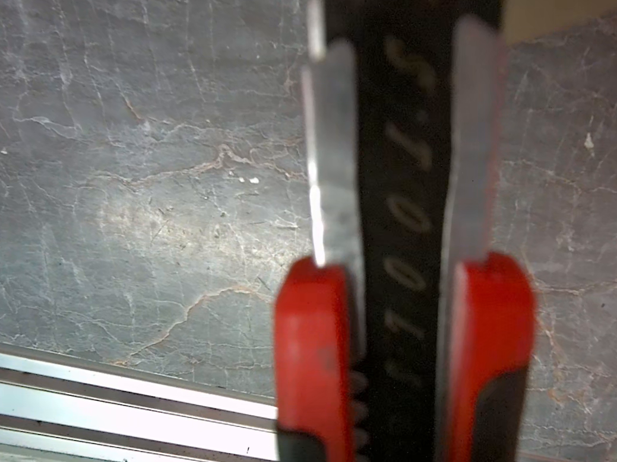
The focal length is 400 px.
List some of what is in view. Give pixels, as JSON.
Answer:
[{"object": "red-and-black utility knife", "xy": [405, 209]}]

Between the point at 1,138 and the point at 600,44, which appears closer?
the point at 600,44

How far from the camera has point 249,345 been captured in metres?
0.235

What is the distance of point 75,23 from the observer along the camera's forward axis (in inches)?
7.84

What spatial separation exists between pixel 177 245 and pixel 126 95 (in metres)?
0.067

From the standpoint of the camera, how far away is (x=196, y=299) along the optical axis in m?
0.230

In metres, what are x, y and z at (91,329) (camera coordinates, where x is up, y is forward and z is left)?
(-0.050, 0.241, 0.111)

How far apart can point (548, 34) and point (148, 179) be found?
20.0 cm

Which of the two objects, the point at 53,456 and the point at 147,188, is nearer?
the point at 147,188

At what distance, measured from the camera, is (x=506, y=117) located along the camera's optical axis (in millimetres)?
186

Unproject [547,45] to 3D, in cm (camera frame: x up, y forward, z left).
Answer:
(8.2, 17.5, -11.2)

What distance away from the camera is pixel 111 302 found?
9.27 inches

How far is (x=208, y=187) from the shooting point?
21.3cm

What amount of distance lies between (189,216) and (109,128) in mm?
49

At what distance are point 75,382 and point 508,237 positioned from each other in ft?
0.825

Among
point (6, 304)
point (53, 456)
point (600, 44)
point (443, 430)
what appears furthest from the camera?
point (53, 456)

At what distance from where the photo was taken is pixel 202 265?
0.224m

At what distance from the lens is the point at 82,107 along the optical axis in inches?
8.23
